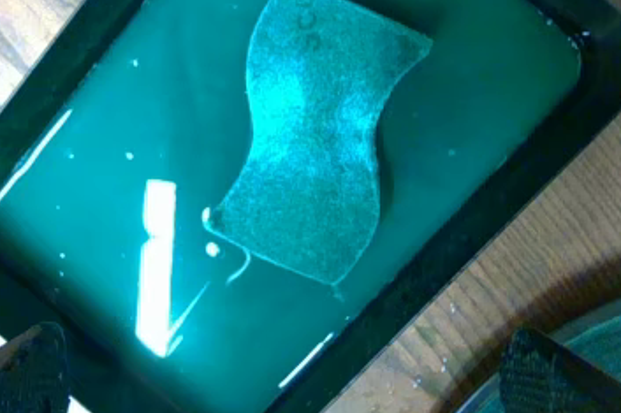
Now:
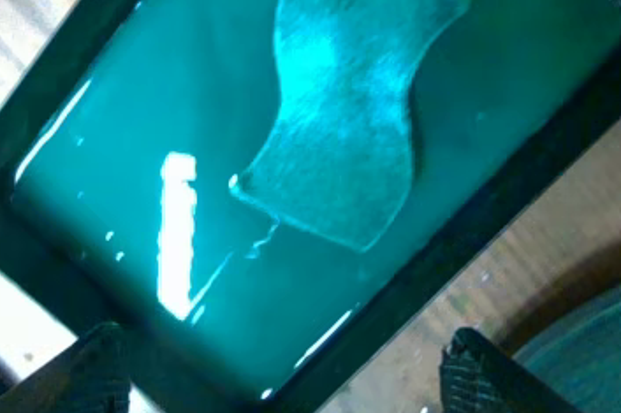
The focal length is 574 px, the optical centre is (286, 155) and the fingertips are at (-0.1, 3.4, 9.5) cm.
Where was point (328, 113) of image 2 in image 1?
[297, 151]
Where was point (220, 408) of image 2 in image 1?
out of view
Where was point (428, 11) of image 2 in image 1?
[392, 53]
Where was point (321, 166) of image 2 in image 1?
[290, 203]
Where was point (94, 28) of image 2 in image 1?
[69, 67]
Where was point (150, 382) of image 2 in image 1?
out of view
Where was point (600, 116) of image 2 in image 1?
[559, 153]
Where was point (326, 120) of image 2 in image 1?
[295, 158]
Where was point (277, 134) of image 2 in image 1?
[247, 171]
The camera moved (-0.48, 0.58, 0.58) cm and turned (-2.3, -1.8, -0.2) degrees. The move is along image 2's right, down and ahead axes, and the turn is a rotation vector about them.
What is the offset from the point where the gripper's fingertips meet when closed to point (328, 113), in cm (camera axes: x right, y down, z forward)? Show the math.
In image 1: (297, 151)
Lens distortion: small
With the camera's turn undone = (297, 151) rotated by (2.3, 1.8, 0.2) degrees = (315, 128)
Disparity in y = 128 - 113 = 15 px
Pixels from centre = 128 - 155 = -27 px
Depth = (focal length * move down - pixels from centre * move ahead) / disparity = (574 * 0.58 - (-27) * 0.58) / 15 = (332.92 - (-15.66)) / 15 = 348.58 / 15 = 23.2 cm
Right of the camera = (x - centre x) * depth / focal length = (328 - 286) * 23.2 / 574 = 1.7 cm
Down from the camera = (y - centre y) * depth / focal length = (113 - 155) * 23.2 / 574 = -1.7 cm
Offset = (right, down, depth) - fingertips = (1.7, -1.7, 23.2) - (-0.1, 3.4, 9.5) = (1.8, -5.1, 13.7) cm
If I closed now, would that point be between the fingertips? no
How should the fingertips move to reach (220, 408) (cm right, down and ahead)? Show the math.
In image 1: out of view, so can't triangulate
Depth by eye: about 28.1 cm
Right of the camera = (x - centre x) * depth / focal length = (220 - 286) * 28.1 / 574 = -3.2 cm
Down from the camera = (y - centre y) * depth / focal length = (408 - 155) * 28.1 / 574 = 12.4 cm
Offset = (right, down, depth) - fingertips = (-3.2, 12.4, 28.1) - (-0.1, 3.4, 9.5) = (-3.1, 9.0, 18.6) cm
If I closed now, would that point be between the fingertips? no
